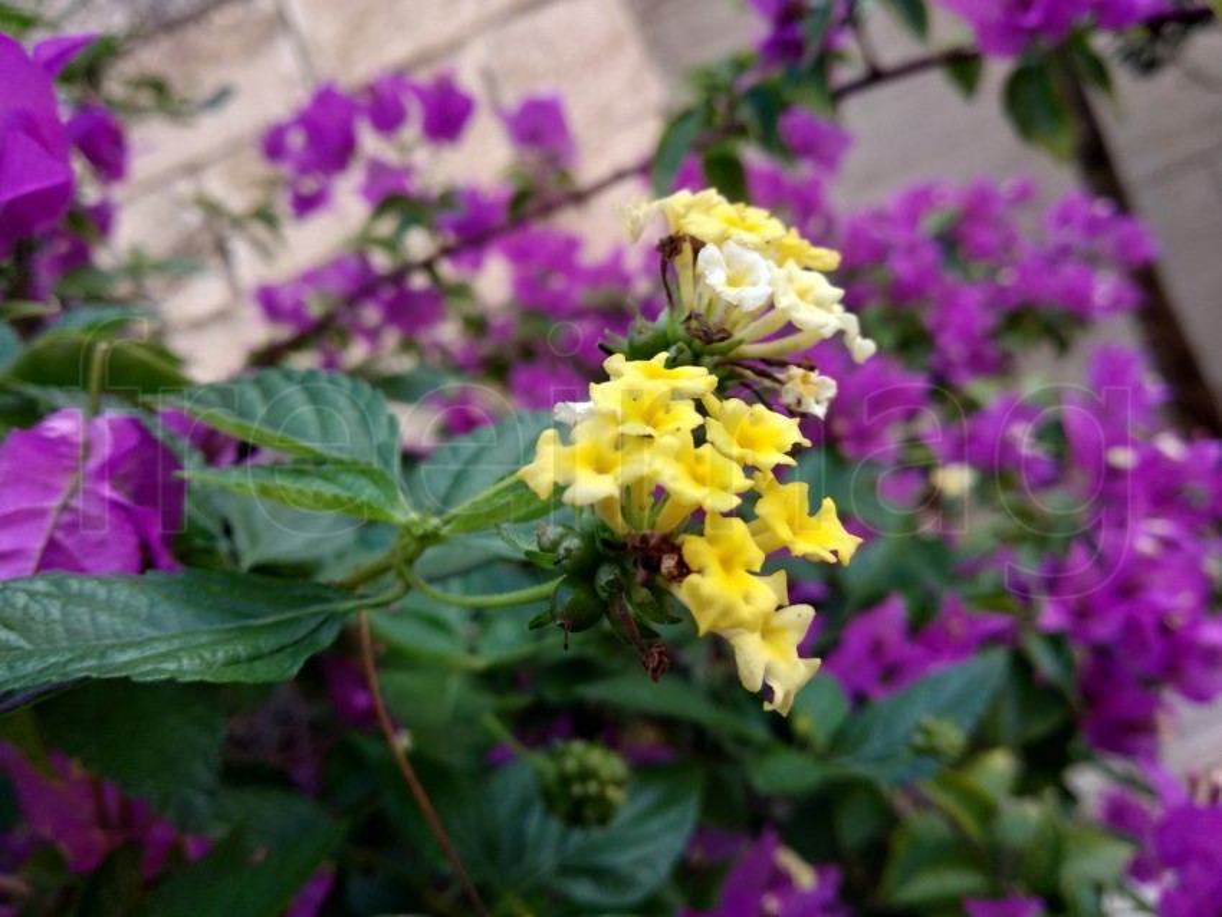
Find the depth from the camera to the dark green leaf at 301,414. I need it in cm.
15.2 centimeters

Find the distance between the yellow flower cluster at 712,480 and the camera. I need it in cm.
11.8 centimeters

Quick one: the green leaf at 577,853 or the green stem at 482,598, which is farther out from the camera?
The green leaf

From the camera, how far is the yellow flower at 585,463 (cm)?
11.7 centimeters

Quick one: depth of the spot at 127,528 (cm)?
14.6 centimeters

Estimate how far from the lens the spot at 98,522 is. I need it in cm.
14.4 centimeters

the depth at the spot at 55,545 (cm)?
14.2 centimeters

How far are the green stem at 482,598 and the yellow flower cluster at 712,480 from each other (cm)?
2.7 centimeters

